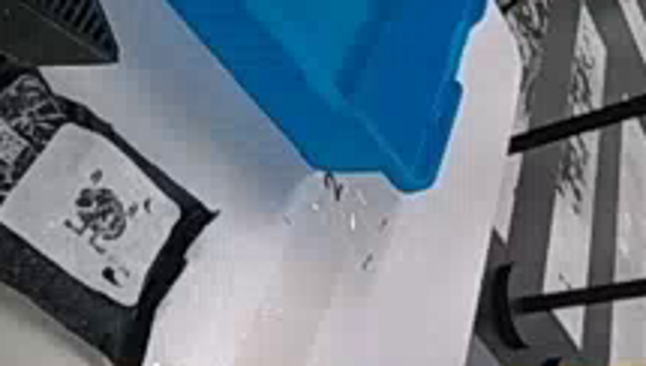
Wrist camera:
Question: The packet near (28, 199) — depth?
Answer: 248 millimeters.

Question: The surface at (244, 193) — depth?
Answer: 380 millimeters.

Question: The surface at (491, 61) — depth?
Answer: 701 millimeters.

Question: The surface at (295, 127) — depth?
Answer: 390 millimeters.

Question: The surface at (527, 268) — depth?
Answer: 2498 millimeters.

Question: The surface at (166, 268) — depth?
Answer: 295 millimeters.

